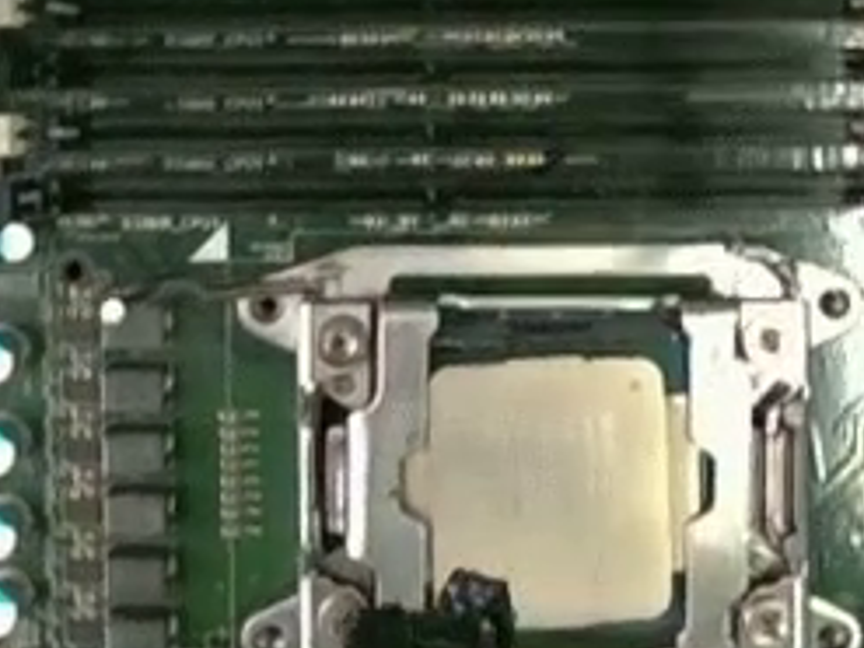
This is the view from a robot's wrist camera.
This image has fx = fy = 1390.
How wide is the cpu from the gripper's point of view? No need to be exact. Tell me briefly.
The cpu: about 4 cm.

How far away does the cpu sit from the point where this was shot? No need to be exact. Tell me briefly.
Around 22 cm.

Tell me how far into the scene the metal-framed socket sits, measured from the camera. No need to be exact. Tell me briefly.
It's about 23 cm away.

